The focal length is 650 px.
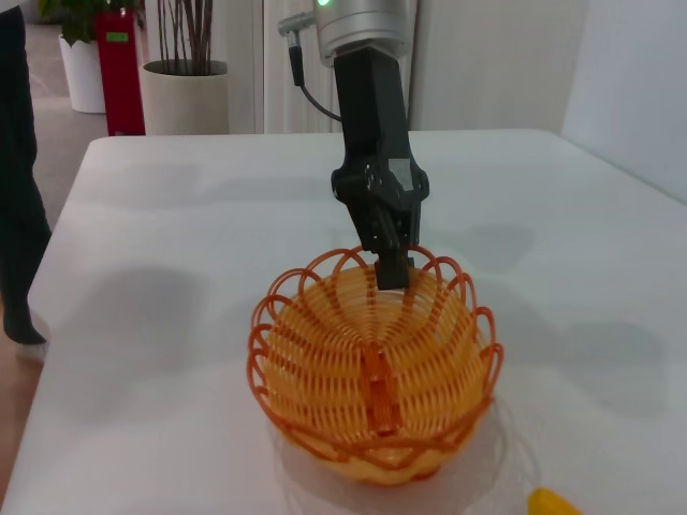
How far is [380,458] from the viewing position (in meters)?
0.287

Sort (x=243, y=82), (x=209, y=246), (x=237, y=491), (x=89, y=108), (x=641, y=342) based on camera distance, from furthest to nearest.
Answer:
1. (x=89, y=108)
2. (x=243, y=82)
3. (x=209, y=246)
4. (x=641, y=342)
5. (x=237, y=491)

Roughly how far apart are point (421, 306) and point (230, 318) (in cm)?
12.8

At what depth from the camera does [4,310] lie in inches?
60.58

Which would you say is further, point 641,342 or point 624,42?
point 624,42

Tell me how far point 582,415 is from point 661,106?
0.462m

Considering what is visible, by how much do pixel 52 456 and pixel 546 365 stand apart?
27.6 centimetres

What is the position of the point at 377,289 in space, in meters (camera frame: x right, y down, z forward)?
(0.017, 0.019, 0.405)

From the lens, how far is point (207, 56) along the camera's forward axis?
2353 millimetres

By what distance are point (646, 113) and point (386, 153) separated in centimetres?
46.2

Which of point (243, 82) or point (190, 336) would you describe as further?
point (243, 82)

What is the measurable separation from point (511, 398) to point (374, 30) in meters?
0.222

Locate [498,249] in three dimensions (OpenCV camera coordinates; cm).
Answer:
(12.4, -0.8, 54.5)

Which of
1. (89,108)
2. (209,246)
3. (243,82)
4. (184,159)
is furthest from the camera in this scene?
(89,108)

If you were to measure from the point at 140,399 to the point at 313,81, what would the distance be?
1587mm

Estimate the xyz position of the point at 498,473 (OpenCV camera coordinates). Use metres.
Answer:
(0.071, 0.103, 0.315)

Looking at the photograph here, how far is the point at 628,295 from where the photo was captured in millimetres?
482

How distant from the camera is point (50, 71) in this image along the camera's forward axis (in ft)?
13.795

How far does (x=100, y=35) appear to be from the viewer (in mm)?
3085

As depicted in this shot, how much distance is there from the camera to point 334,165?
730mm

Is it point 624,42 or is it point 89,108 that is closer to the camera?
point 624,42

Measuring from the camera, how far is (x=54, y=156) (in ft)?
9.560

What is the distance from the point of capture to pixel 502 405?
361 millimetres
